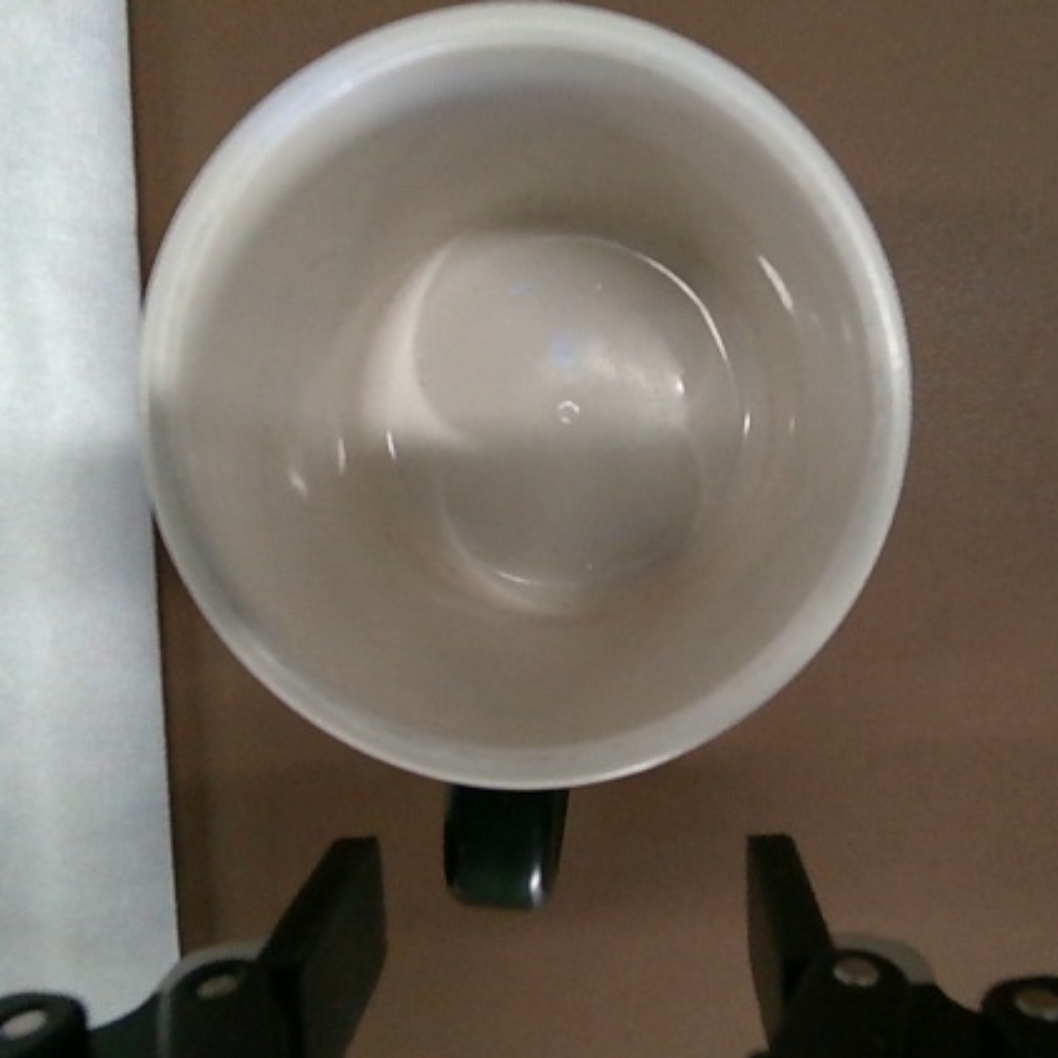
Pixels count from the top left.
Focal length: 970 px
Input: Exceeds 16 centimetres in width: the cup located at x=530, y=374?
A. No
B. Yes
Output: A.
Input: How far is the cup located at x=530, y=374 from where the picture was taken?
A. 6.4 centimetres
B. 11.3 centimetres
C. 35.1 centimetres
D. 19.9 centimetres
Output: D.
